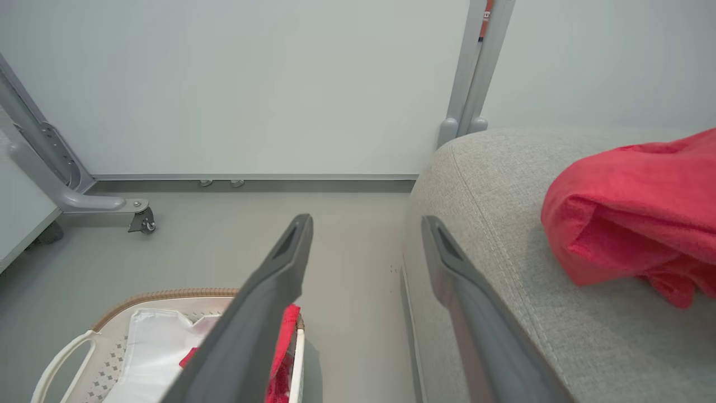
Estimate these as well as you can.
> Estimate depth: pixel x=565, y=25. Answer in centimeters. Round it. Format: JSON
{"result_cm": 50}
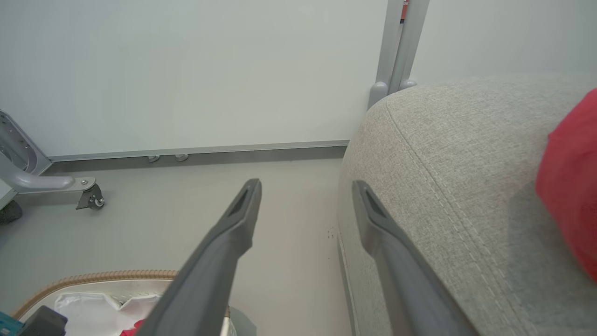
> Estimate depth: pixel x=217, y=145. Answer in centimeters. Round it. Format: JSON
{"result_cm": 63}
